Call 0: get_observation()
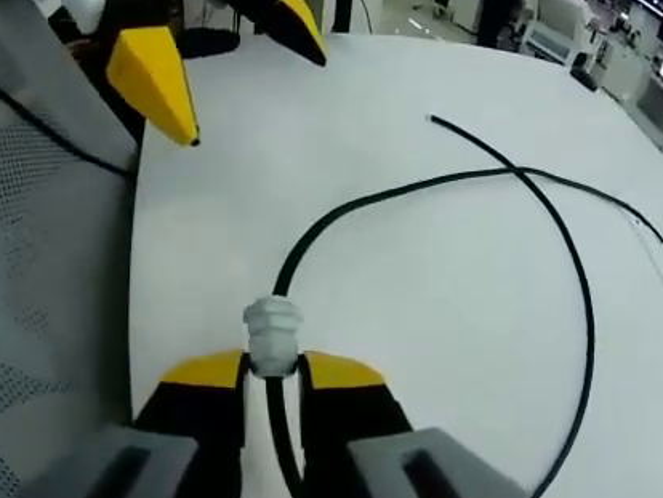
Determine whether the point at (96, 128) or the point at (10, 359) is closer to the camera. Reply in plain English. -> The closer one is the point at (10, 359).
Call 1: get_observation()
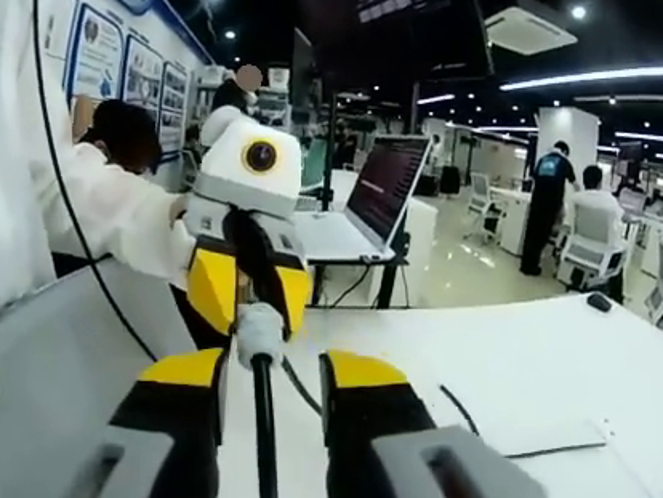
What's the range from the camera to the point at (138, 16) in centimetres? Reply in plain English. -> Approximately 191.4 centimetres.
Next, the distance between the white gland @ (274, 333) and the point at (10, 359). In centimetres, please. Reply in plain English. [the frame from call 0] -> Somewhere around 15.4 centimetres.
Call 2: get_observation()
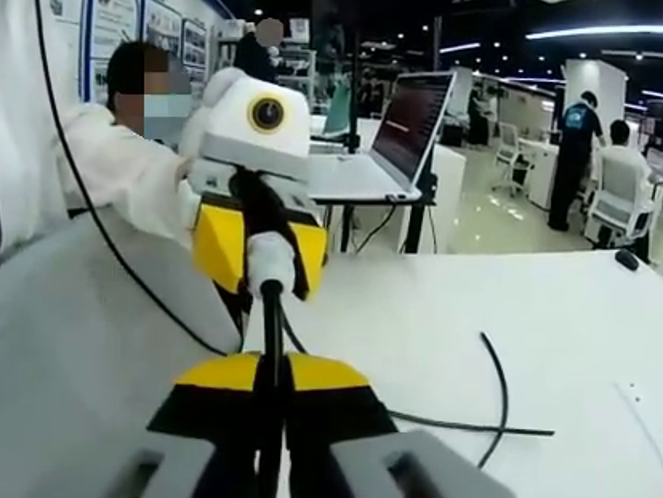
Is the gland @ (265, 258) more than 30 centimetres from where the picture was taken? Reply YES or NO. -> NO
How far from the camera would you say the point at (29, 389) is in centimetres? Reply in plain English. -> 14.7 centimetres or so.
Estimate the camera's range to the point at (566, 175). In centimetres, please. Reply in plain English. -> Approximately 273.7 centimetres.
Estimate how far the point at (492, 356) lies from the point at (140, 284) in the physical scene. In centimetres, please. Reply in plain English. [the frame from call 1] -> Around 61.8 centimetres.
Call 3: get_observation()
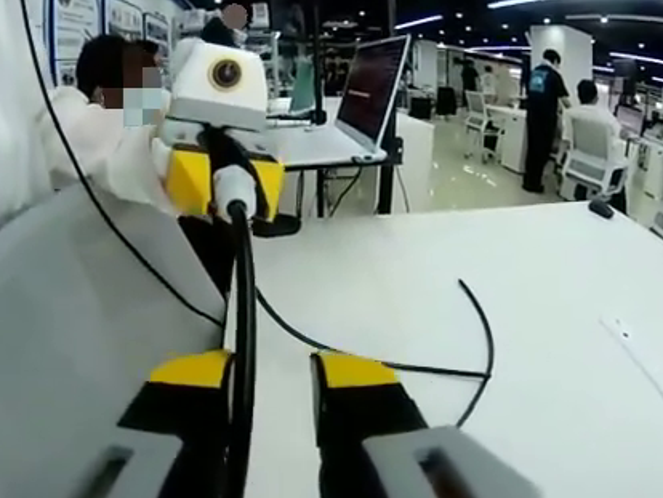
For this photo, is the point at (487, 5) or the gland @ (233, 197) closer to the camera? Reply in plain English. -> The gland @ (233, 197) is nearer the lens.
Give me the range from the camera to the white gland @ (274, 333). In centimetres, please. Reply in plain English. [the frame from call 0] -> It's about 12.5 centimetres away.
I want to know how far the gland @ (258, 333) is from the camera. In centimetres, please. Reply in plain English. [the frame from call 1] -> Roughly 12.8 centimetres.
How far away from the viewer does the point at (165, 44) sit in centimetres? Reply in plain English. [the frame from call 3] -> Depth: 286.6 centimetres.
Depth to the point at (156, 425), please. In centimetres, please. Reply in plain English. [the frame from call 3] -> Close to 6.5 centimetres.
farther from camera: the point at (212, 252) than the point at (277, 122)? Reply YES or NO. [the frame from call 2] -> NO
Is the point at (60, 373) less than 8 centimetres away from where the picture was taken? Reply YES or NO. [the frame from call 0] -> NO
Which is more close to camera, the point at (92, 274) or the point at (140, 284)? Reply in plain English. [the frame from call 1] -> The nearer one is the point at (92, 274).
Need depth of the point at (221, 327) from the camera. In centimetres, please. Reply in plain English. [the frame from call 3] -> 43.9 centimetres, roughly.
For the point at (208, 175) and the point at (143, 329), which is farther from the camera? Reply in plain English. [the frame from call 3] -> The point at (143, 329), it's more distant.
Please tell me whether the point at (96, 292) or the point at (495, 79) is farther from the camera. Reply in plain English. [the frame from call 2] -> The point at (495, 79) is the more distant one.
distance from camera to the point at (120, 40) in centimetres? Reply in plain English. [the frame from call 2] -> Roughly 162.4 centimetres from the viewpoint.
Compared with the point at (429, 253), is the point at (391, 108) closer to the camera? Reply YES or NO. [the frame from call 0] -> NO
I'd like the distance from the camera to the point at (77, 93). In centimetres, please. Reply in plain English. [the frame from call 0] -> The camera is 19.3 centimetres from the point at (77, 93).
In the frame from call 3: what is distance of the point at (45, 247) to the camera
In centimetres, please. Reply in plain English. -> 19.6 centimetres, roughly.
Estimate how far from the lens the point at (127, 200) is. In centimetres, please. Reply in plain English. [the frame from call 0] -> About 25.2 centimetres.
